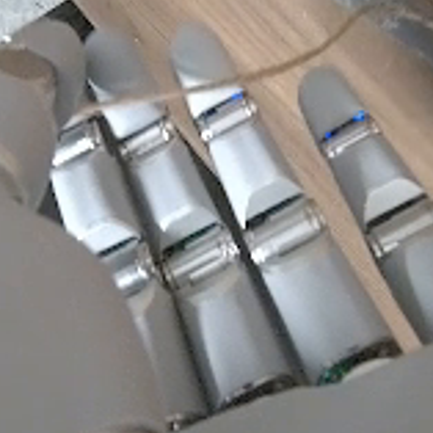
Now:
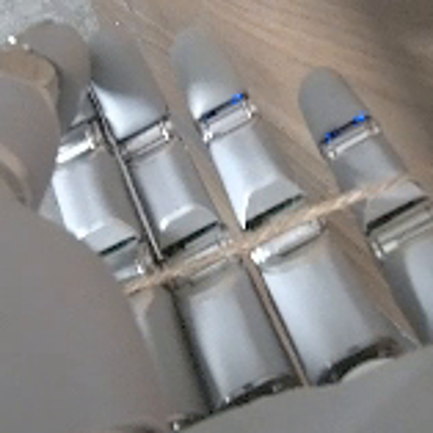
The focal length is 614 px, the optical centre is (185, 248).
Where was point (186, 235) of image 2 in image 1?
moved
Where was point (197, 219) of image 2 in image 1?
moved
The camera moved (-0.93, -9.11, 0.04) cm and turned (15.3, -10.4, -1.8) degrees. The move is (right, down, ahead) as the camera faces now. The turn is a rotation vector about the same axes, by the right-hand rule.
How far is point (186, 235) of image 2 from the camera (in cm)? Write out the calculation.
Match in image 1: it moved, so can't triangulate
Depth by eye: about 12.2 cm
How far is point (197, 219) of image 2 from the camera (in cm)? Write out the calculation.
Match in image 1: it moved, so can't triangulate
Depth by eye: about 12.3 cm
